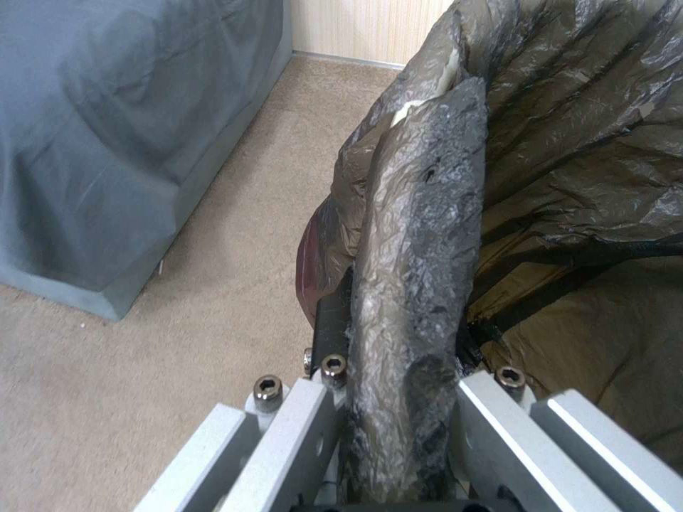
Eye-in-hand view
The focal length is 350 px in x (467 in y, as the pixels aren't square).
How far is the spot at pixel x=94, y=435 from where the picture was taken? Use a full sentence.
The z-distance from the camera to the spot at pixel x=94, y=435 is 49.3 cm.

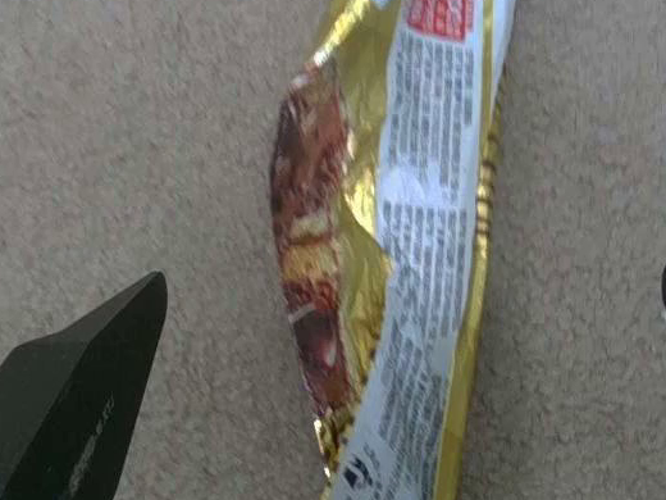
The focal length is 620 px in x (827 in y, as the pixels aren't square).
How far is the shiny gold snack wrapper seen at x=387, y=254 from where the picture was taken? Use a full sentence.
The z-distance from the camera to the shiny gold snack wrapper seen at x=387, y=254 is 18.9 cm.

